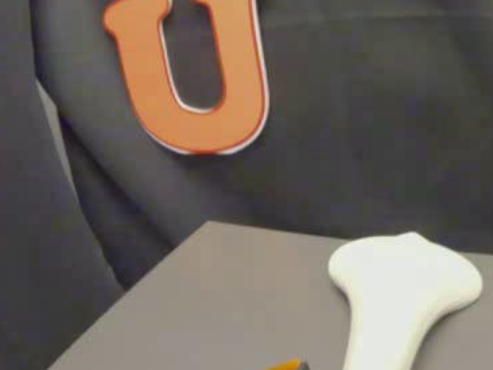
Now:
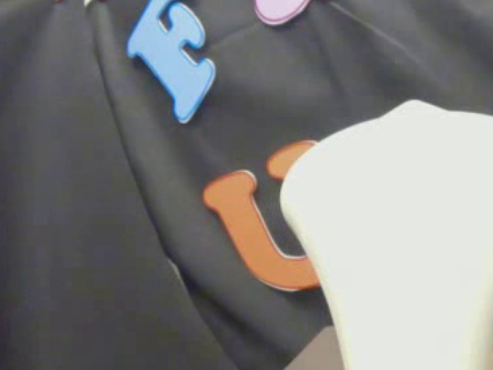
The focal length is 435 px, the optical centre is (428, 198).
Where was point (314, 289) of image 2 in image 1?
[214, 157]
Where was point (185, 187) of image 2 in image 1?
[85, 5]
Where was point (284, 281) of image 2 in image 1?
[177, 140]
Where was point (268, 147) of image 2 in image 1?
out of view
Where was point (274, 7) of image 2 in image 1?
out of view
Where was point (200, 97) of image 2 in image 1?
out of view
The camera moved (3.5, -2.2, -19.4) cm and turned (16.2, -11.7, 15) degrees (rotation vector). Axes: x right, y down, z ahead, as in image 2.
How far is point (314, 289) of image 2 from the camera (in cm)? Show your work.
Match in image 1: (214, 157)
Lens distortion: too large to triangulate
Estimated depth: about 78.6 cm
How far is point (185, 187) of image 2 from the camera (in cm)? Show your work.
Match in image 1: (85, 5)
Lens distortion: too large to triangulate
Estimated depth: about 77.9 cm
